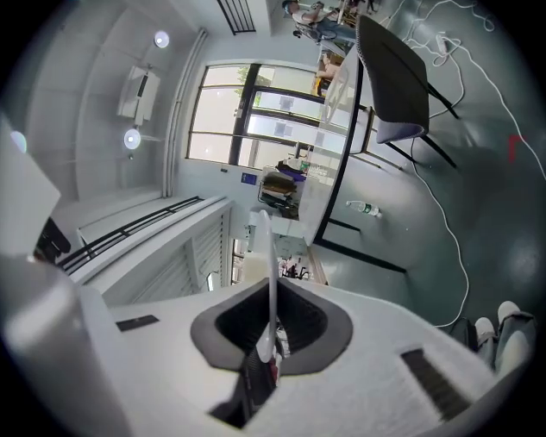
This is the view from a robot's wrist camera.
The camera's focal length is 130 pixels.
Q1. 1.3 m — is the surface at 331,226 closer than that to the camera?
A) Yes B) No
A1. B

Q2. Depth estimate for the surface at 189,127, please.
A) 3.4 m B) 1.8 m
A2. A

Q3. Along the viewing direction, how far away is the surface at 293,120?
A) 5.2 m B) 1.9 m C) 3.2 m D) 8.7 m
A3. C

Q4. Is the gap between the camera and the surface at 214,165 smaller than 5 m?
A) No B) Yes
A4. B

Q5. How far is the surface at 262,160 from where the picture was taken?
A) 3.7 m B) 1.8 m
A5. A

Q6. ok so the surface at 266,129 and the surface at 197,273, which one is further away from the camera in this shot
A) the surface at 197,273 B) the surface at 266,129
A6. B

